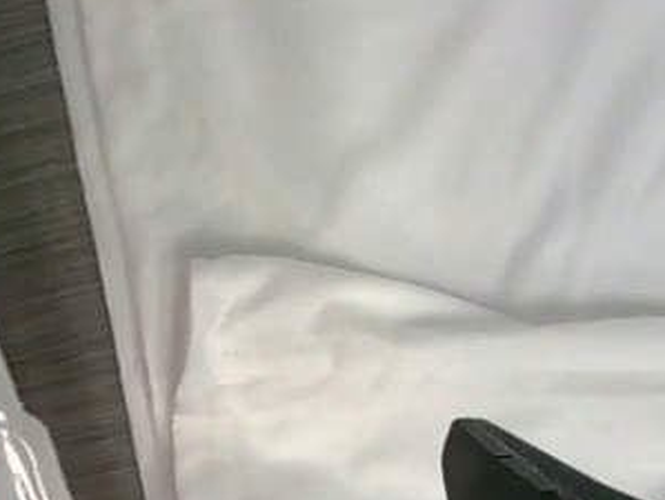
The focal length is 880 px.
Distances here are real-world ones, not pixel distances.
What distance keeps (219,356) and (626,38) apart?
14.9 centimetres

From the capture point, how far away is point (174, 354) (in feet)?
0.898

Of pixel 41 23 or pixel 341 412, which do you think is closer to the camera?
pixel 41 23

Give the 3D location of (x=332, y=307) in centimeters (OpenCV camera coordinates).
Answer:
(0.0, 1.8, 26.8)

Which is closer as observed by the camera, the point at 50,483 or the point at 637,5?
the point at 50,483

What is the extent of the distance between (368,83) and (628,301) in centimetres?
10.7

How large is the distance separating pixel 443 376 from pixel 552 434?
0.042m

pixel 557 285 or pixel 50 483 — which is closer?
pixel 50 483

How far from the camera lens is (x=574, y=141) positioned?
271mm

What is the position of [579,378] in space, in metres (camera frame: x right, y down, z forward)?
(0.078, 0.041, 0.286)

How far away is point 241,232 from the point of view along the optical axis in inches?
10.44

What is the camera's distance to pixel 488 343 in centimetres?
28.2

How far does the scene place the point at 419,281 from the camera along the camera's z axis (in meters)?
0.277

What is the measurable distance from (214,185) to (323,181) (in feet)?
0.107

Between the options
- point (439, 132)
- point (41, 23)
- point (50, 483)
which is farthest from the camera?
point (439, 132)

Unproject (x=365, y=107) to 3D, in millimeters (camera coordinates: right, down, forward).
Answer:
(9, -41, 261)

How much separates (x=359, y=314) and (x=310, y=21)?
8.7 centimetres

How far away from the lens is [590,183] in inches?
10.83

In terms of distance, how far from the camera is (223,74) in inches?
9.92

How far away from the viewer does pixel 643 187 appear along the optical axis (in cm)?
27.7

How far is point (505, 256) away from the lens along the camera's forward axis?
0.279 metres

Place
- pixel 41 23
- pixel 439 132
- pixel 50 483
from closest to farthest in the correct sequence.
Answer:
pixel 50 483 → pixel 41 23 → pixel 439 132

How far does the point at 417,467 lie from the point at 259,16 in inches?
5.95
